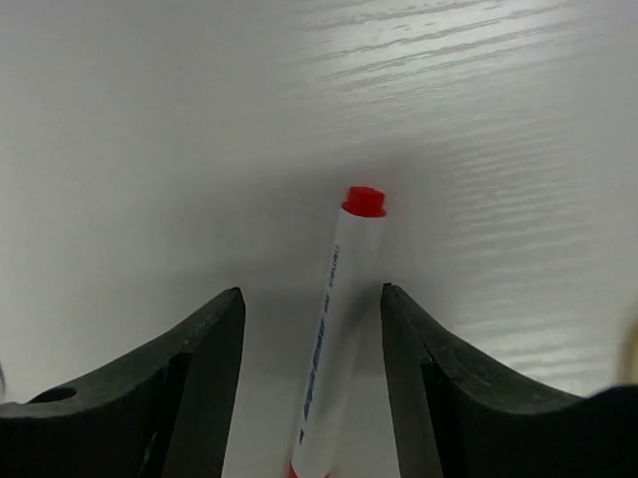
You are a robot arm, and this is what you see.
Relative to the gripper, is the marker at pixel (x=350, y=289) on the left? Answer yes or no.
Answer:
no
